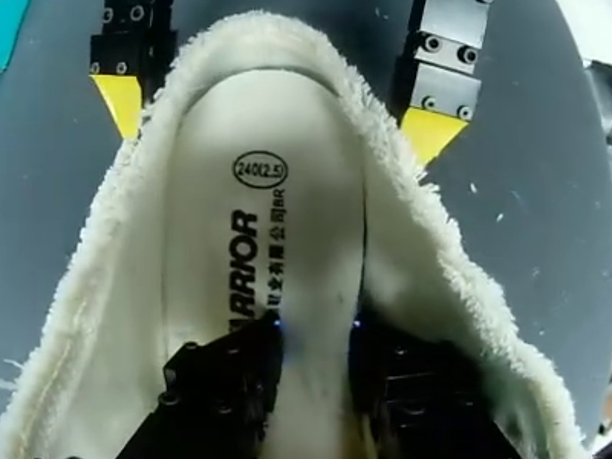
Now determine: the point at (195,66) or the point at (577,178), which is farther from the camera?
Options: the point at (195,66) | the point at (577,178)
the point at (577,178)
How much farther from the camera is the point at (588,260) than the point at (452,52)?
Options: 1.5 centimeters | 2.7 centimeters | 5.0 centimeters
5.0 centimeters
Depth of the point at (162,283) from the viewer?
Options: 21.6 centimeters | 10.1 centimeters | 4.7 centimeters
10.1 centimeters
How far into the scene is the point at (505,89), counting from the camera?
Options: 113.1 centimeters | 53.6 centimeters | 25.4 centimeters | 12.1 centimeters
12.1 centimeters
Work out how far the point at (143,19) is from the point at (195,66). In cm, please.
2.3 centimeters
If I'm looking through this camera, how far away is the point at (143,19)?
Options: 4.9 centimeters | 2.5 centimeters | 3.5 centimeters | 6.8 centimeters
6.8 centimeters
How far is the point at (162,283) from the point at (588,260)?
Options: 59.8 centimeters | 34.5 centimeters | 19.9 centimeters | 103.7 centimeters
19.9 centimeters
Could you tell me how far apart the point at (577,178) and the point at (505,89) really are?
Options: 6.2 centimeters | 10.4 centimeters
6.2 centimeters
